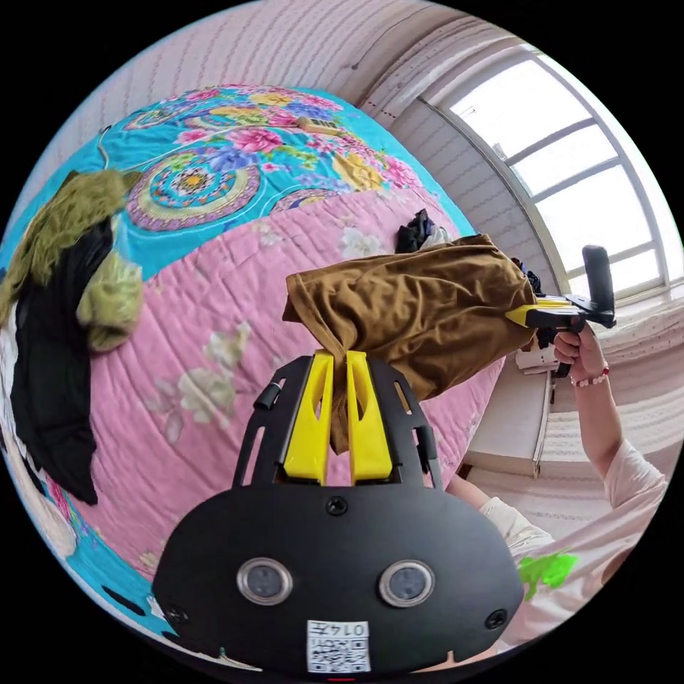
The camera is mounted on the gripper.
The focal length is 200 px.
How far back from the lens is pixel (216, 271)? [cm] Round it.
29 centimetres
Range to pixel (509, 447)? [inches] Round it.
40 inches
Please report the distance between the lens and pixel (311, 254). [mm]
385 millimetres
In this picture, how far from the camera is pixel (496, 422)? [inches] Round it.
50 inches
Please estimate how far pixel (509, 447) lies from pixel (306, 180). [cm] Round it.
181 centimetres
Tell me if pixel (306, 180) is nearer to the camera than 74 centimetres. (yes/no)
Yes
